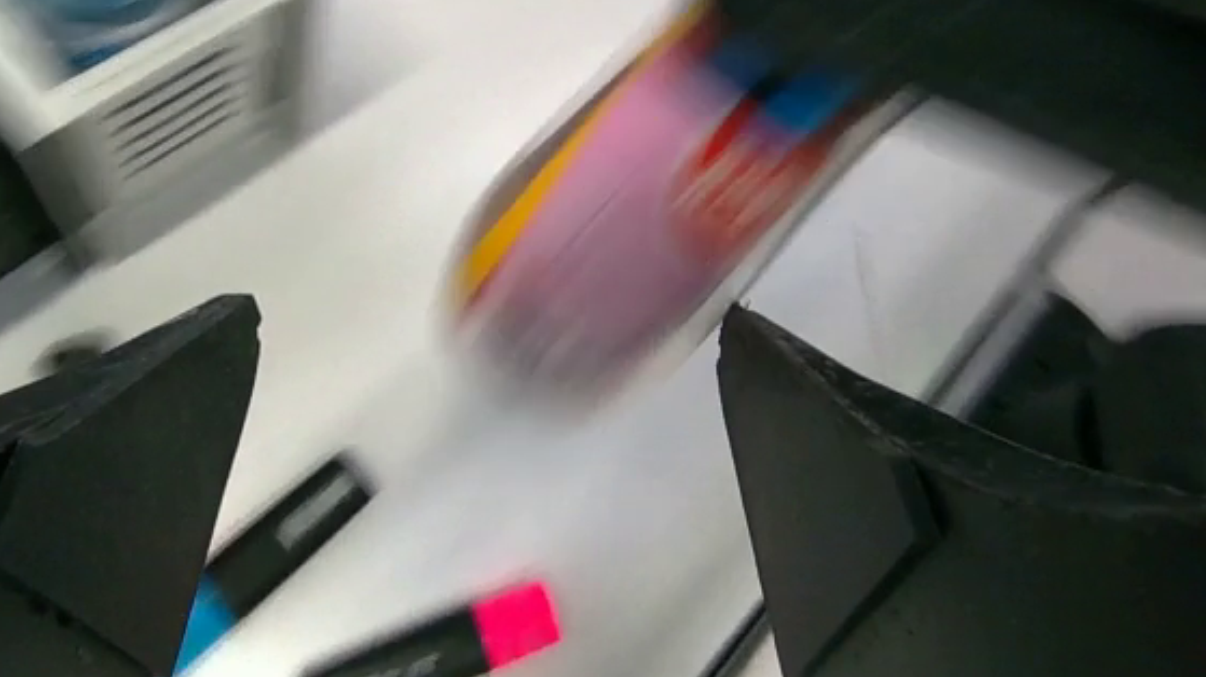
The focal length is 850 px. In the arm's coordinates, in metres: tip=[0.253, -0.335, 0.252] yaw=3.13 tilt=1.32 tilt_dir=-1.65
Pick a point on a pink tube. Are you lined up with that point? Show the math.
Pink tube: at (635, 199)
Where the gripper would land if lowered straight down: (481, 322)
Offset right in the picture ≈ 0.016 m
Offset up in the picture ≈ 0.011 m
Picture right, in the arm's axes = (cos(yaw), sin(yaw)) = (cos(3.13), sin(3.13)) = (-1.000, 0.012)
Picture up, in the arm's axes = (-sin(yaw), cos(yaw)) = (-0.012, -1.000)
Move = offset right * picture right + offset up * picture up = 0.016 * (-1.000, 0.012) + 0.011 * (-0.012, -1.000) = (-0.016, -0.011) m
New position = tip + move = (0.253, -0.335) + (-0.016, -0.011) = (0.237, -0.346) m
Distance to move = sqrt((-0.016)^2 + (-0.011)^2) = 0.019 m
Lined up (within 0.02 m)? 0.019 < 0.02, so yes
